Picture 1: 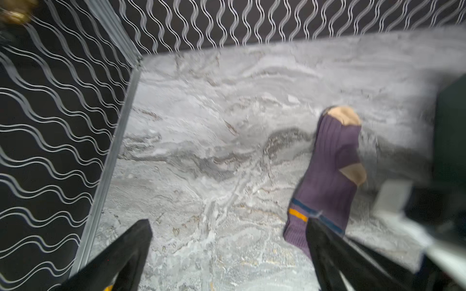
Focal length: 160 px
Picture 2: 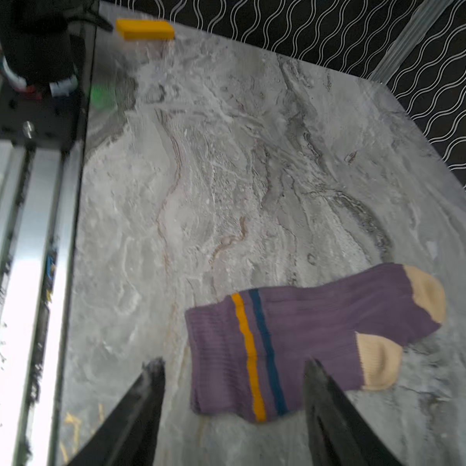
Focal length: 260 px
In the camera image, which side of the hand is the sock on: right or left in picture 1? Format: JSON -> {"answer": "right"}
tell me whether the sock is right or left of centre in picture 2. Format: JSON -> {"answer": "right"}
